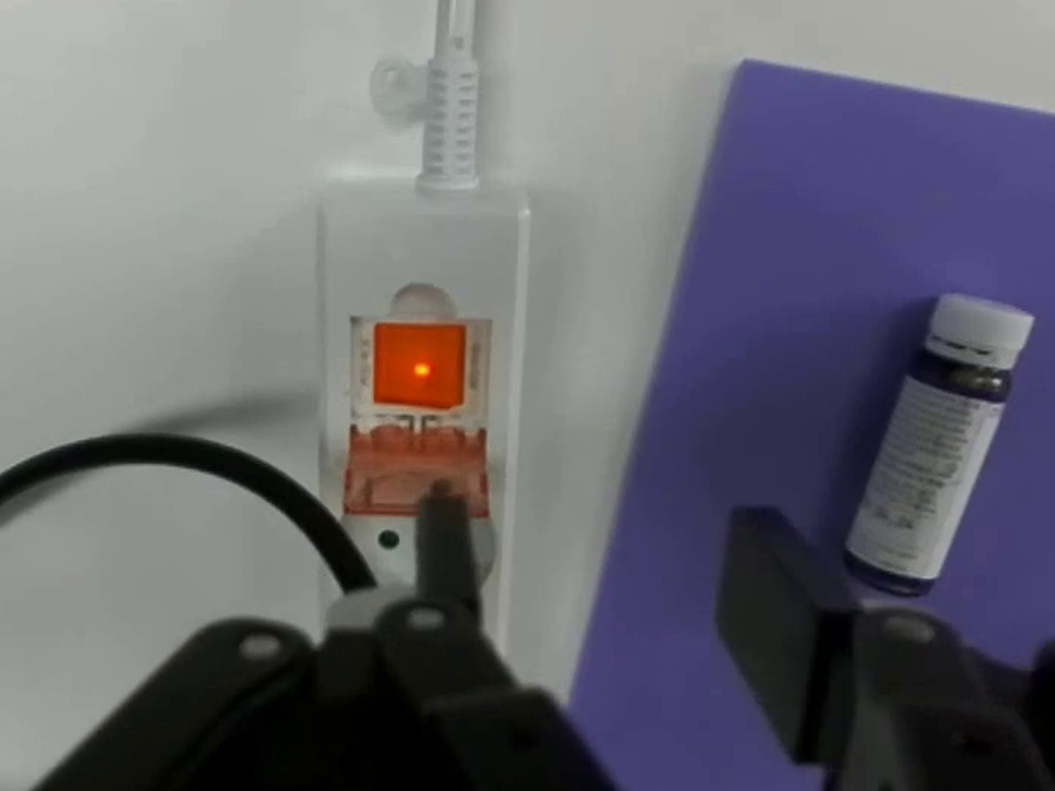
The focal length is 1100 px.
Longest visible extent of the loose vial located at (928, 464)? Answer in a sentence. I'd put the loose vial located at (928, 464) at 7.9cm.
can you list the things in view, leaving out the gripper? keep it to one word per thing bottle, sheet, switch, plug, cable, strip
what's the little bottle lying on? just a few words a flat purple sheet
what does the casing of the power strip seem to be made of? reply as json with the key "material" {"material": "plastic"}
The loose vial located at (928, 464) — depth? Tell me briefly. Estimated at 28.5cm.
